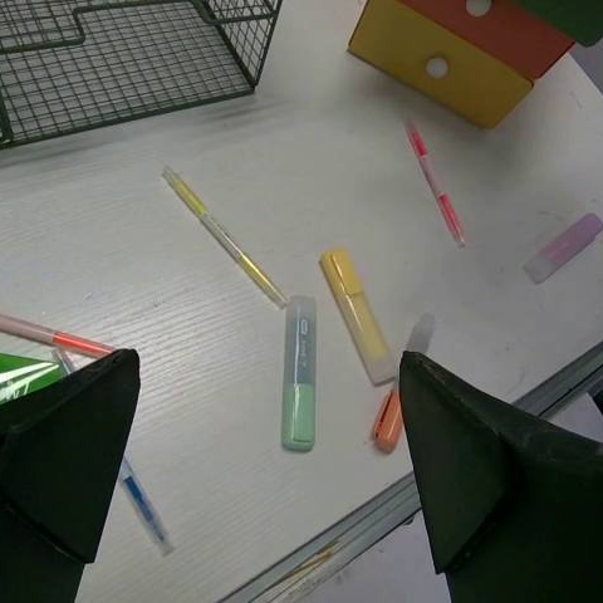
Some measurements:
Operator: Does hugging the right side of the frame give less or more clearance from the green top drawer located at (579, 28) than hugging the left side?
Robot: less
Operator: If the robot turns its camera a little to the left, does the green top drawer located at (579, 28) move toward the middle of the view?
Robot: no
